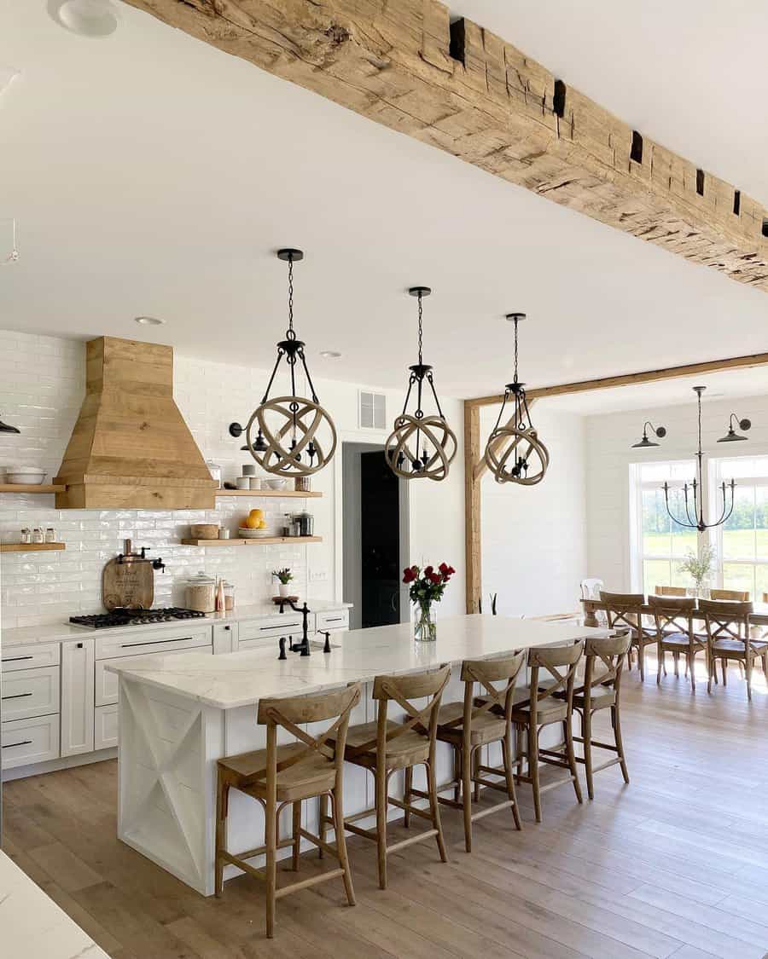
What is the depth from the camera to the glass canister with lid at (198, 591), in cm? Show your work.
Opposite edges: (201, 573), (201, 613)
True size across the view ≈ 29.9 cm
Size in the image = 613 - 573 = 40 px
Focal length ≈ 790 px
Distance from the camera = focal length · true size / size in the image = 790 · 29.9 / 40 = 590.5 cm
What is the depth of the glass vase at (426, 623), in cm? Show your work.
Opposite edges: (425, 604), (425, 642)
True size across the view ≈ 21.7 cm
Size in the image = 642 - 604 = 38 px
Distance from the camera = focal length · true size / size in the image = 790 · 21.7 / 38 = 451.1 cm
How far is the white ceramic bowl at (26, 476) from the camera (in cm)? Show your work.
Opposite edges: (6, 474), (46, 476)
True size across the view ≈ 26.5 cm
Size in the image = √((46 - 6)² + (476 - 474)²) = 40 px
Distance from the camera = focal length · true size / size in the image = 790 · 26.5 / 40 = 523.4 cm
